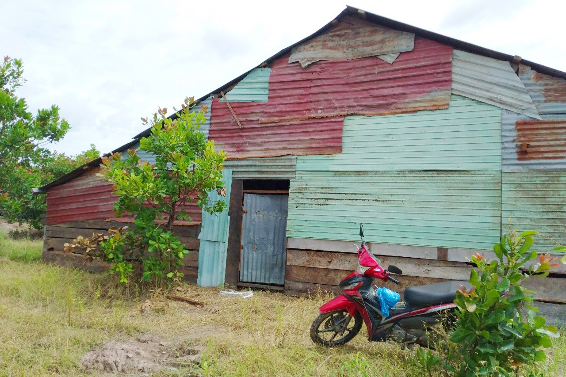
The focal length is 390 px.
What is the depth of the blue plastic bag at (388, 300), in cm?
432.4
